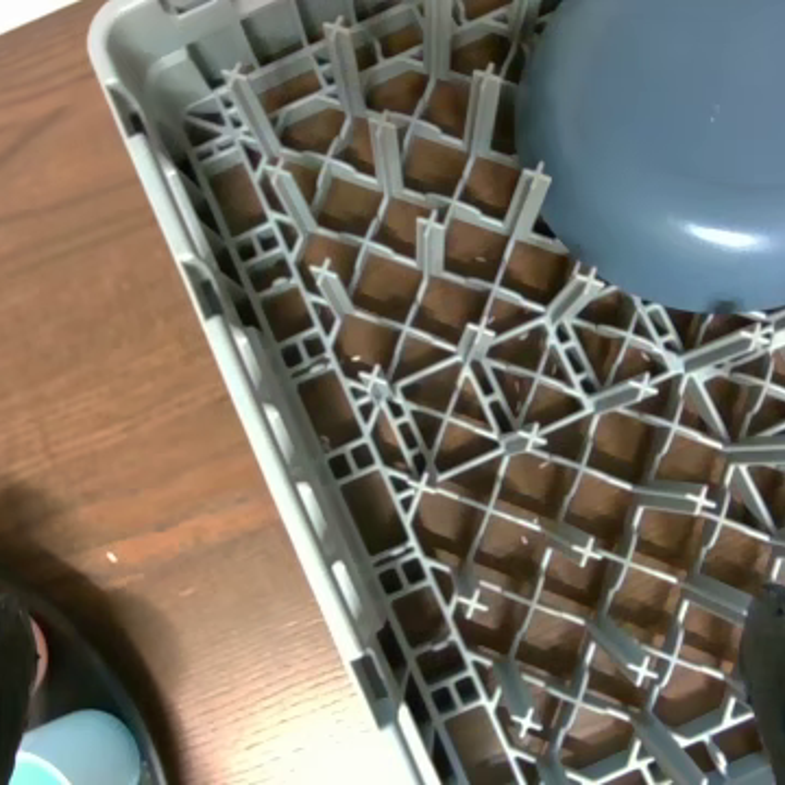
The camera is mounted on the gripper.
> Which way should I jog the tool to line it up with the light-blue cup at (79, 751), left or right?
I'm going with left.
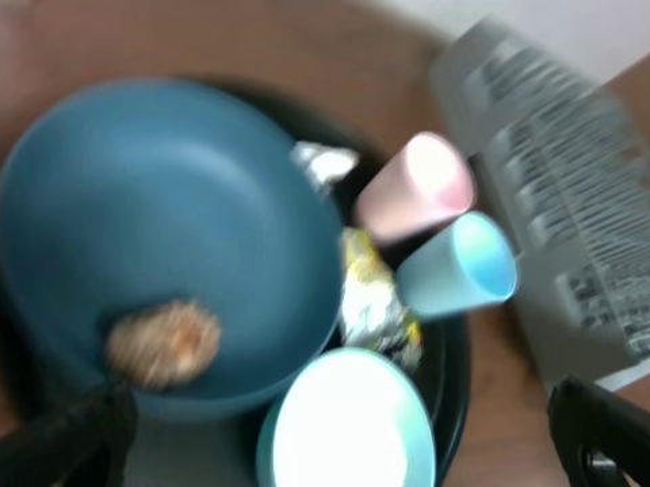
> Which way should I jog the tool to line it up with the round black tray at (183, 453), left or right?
I'm going with left.
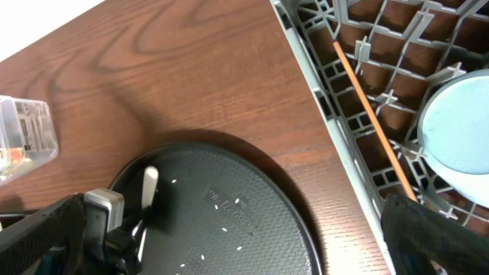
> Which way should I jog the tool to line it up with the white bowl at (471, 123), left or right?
I'm going with right.
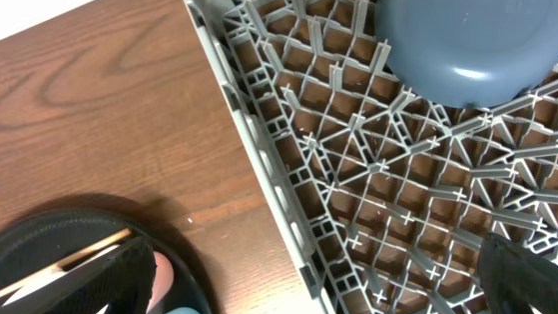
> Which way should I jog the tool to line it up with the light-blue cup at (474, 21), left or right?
I'm going with right.
